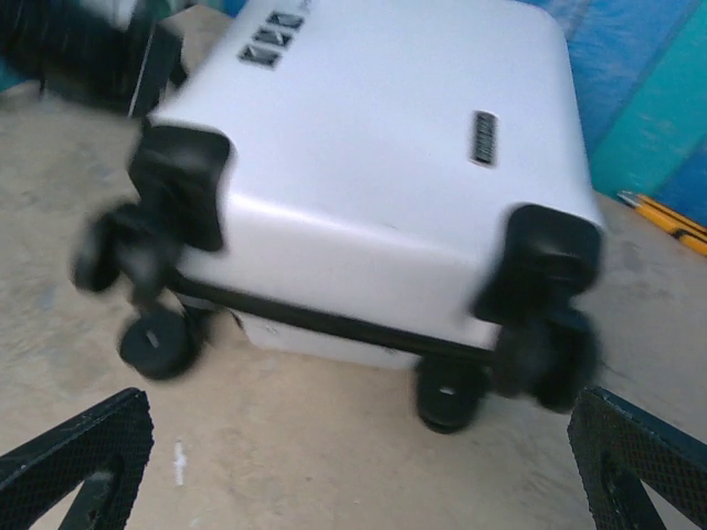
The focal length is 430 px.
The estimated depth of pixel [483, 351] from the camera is 28.4 centimeters.
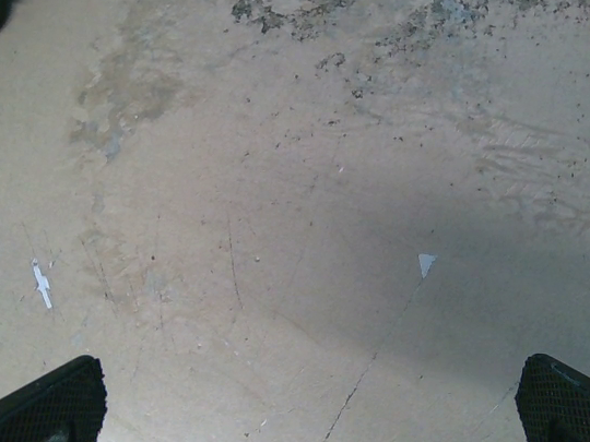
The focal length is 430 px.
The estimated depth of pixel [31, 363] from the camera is 26.3 centimeters.
